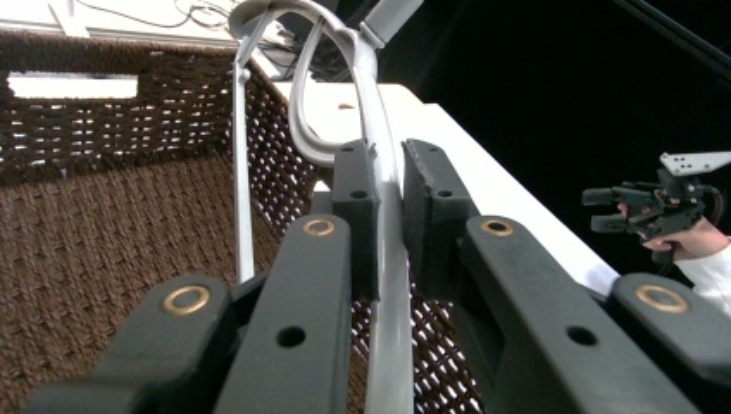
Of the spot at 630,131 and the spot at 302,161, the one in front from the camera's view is the spot at 302,161.
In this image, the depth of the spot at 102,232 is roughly 28.8 cm.
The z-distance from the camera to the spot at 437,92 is 132.4 cm.
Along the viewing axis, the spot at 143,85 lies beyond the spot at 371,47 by 15.5 cm.
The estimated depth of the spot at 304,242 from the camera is 7.4 cm.
